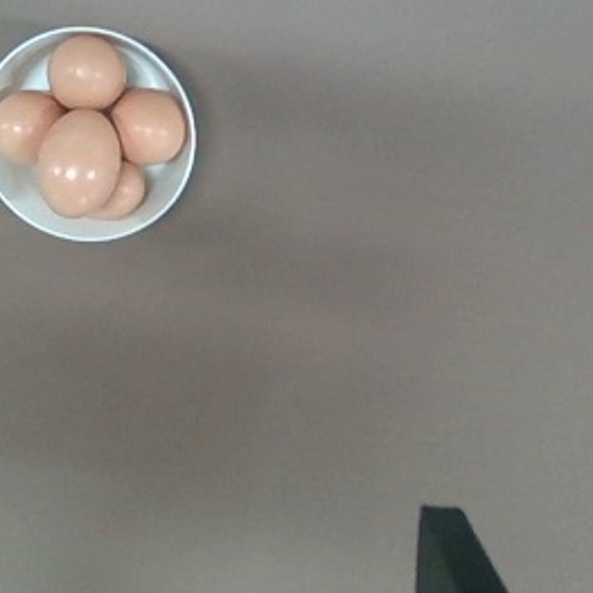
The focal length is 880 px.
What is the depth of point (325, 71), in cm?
50.6
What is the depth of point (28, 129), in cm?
46.6
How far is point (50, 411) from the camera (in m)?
0.573
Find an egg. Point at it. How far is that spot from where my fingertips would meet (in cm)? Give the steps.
Where the fingertips would meet: pixel (169, 526), depth: about 16.4 cm
Egg: pixel (77, 170), depth: about 44.6 cm
Ahead = object depth - fingertip depth = 44.6 - 16.4 = 28.2 cm
Right of the fingertips: about -6.5 cm
Down from the fingertips: about -7.9 cm
Straight-line distance = sqrt(ahead^2 + right^2 + down^2) = sqrt(28.2^2 + (-6.5)^2 + (-7.9)^2) = 30.0 cm
